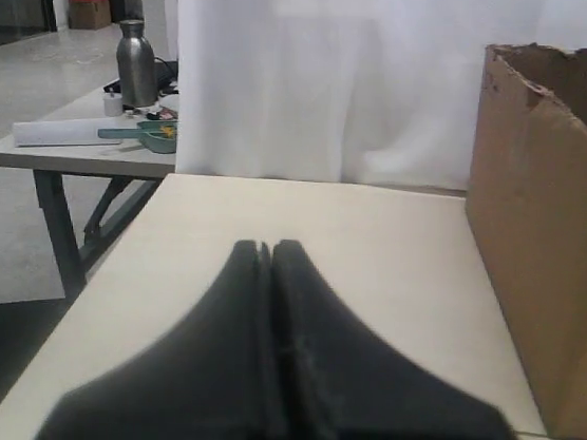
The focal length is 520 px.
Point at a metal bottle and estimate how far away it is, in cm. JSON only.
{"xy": [134, 50], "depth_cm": 93.8}
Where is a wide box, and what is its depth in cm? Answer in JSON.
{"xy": [541, 202], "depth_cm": 38.2}
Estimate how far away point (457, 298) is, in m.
0.482
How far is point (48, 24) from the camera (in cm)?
481.9
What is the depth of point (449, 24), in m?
0.625
